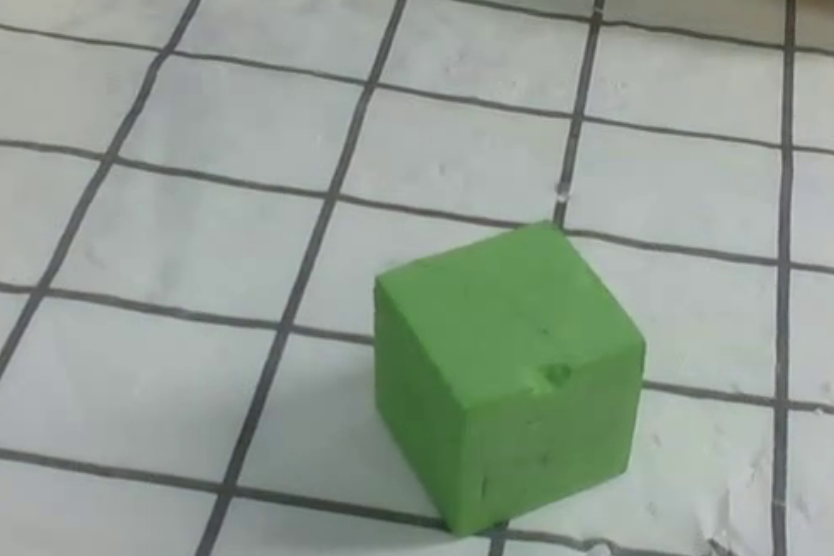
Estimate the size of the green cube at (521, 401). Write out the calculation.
Actual size: about 4.8 cm
Edge pixels: (459, 248), (562, 499)
Size in pixels = sqrt((562 - 459)^2 + (499 - 248)^2) = 271 px
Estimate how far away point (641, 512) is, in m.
0.272
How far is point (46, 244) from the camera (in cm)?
31.0
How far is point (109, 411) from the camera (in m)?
0.281
